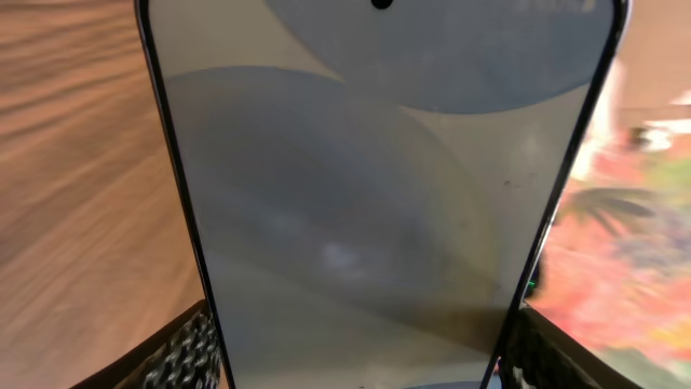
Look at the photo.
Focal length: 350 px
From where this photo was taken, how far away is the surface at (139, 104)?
Roughly 8.3 inches.

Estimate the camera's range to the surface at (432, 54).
Roughly 2.5 inches from the viewpoint.

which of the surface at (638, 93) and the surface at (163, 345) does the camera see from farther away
The surface at (638, 93) is the more distant one.

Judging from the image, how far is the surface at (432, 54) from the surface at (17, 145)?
The distance is about 6.9 inches.

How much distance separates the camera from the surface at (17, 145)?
5.8 inches or so.

